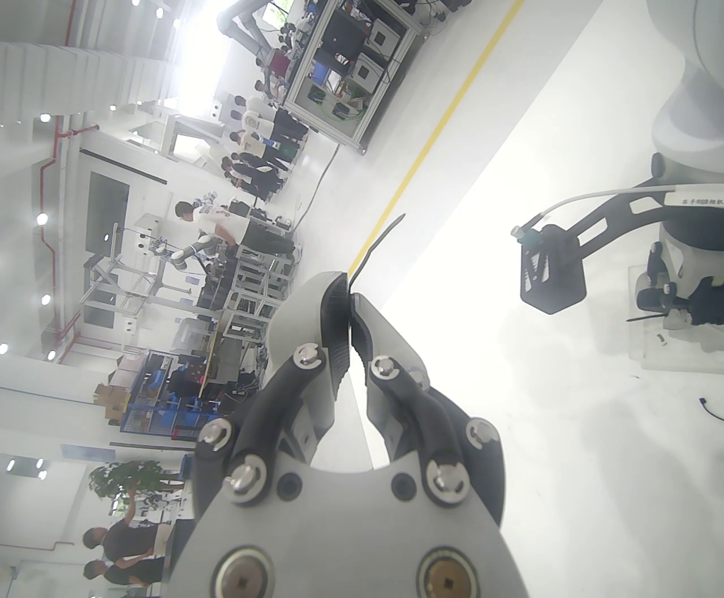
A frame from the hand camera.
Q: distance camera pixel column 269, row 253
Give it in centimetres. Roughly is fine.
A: roughly 407 cm
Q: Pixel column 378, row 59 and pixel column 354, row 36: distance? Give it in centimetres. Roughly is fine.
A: roughly 29 cm
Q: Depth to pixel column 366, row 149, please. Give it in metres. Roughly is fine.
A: roughly 2.96 m
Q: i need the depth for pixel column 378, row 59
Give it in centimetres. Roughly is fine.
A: roughly 251 cm
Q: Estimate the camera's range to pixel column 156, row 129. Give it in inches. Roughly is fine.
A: roughly 208 in
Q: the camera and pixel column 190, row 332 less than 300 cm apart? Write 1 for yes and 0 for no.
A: 0
